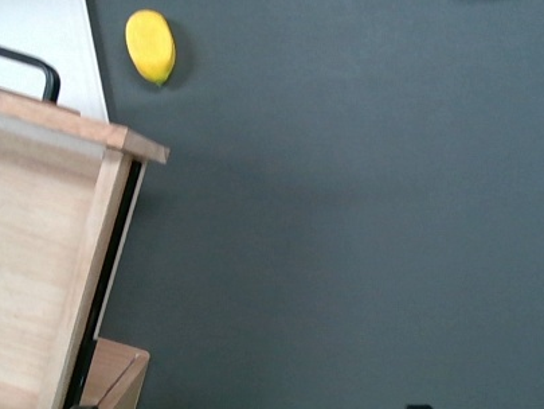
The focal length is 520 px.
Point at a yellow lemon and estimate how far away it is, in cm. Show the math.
Location: (149, 42)
Edge pixels: (139, 10), (163, 82)
Span in the image = √((163 − 139)² + (82 − 10)²) = 76 px
True span ≈ 8.5 cm
Distance from the camera = focal length × true span ÷ span in the image = 520 × 8.5 ÷ 76 = 58.2 cm
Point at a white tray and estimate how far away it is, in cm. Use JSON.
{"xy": [27, 8], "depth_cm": 63.2}
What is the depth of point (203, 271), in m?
0.679
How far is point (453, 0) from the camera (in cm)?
64.7
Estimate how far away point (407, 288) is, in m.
0.690
